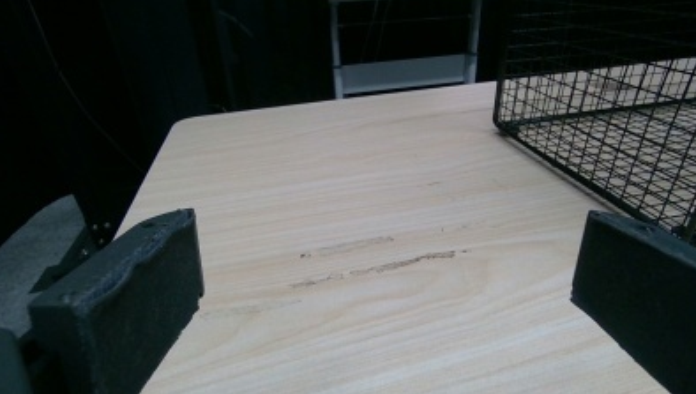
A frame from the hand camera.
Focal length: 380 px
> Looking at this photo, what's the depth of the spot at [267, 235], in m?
The camera is 0.260 m from the spot at [267, 235].
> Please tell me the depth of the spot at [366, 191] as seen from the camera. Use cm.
It's roughly 30.2 cm from the lens.
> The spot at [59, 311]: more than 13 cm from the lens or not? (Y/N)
N.
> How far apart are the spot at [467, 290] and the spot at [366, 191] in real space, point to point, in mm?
It comes to 125 mm.
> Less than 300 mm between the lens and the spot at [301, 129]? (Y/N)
N.
